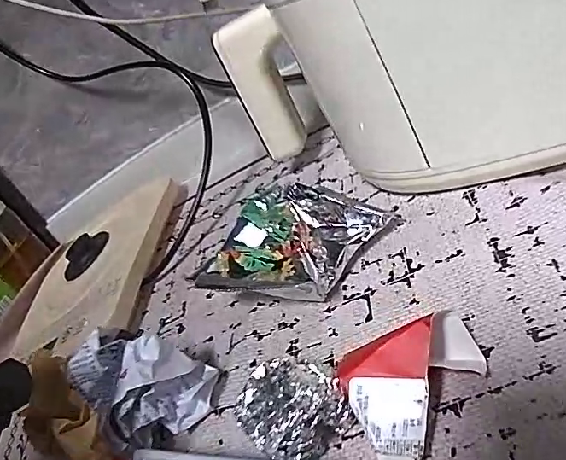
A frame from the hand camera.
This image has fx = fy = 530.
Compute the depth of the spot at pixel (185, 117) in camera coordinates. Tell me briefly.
Maybe 519 millimeters.
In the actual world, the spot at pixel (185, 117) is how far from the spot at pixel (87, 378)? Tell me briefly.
That's roughly 334 millimeters.
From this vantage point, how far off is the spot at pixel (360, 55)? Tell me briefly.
I'd estimate 243 millimeters.
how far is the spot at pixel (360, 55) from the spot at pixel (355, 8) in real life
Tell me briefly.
Around 25 millimeters.
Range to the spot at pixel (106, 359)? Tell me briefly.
240 millimeters, roughly.
